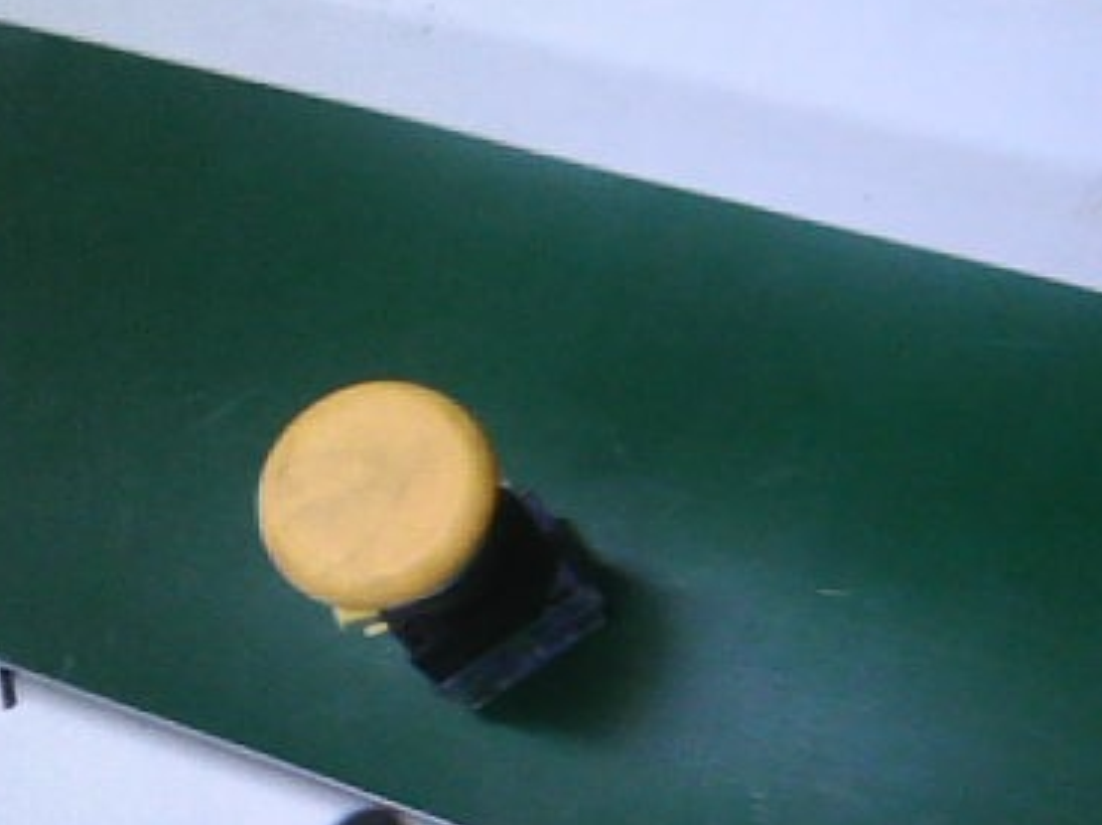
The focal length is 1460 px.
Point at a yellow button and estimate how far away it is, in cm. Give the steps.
Location: (382, 475)
Edges: (325, 599), (428, 391)
Apparent size = √((428 - 325)² + (599 - 391)²) = 232 px
Actual size ≈ 3.6 cm
Distance = focal length · actual size / apparent size = 1460 · 3.6 / 232 = 22.7 cm
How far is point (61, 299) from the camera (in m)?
0.330
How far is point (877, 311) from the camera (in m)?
0.310
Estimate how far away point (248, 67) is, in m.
0.434
